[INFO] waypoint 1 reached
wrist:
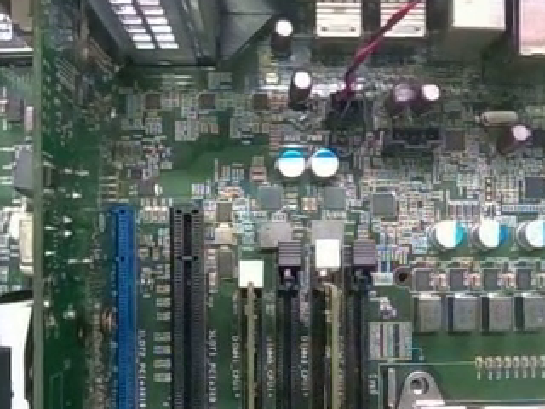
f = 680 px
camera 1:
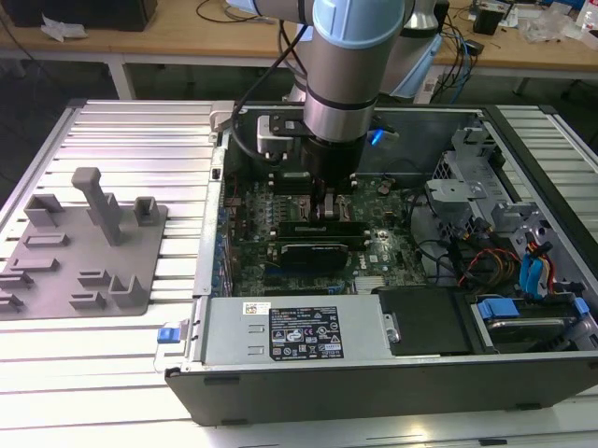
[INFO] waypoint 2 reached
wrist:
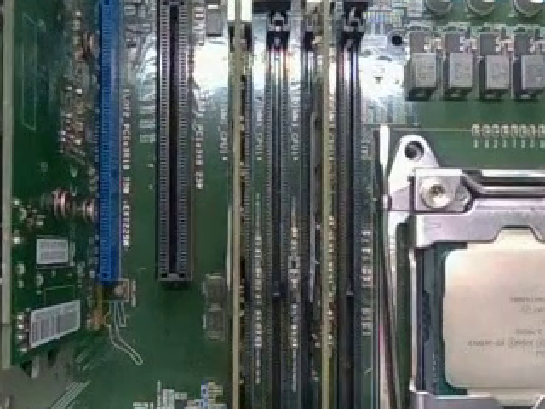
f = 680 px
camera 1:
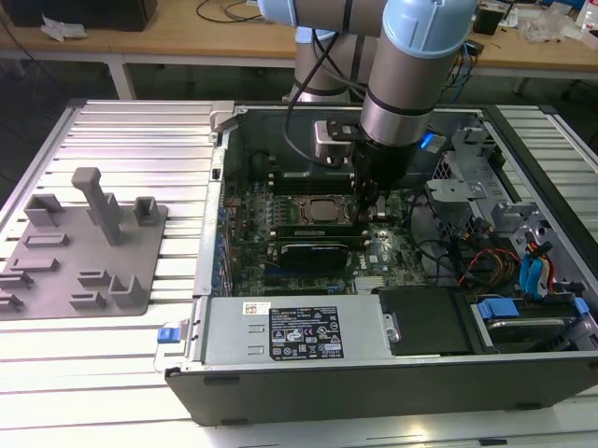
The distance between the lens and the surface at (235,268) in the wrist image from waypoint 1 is twenty centimetres.
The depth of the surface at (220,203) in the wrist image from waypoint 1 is twenty centimetres.
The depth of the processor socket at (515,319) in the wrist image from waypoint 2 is eighteen centimetres.
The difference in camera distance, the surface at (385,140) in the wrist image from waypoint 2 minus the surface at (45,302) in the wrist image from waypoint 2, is five centimetres.
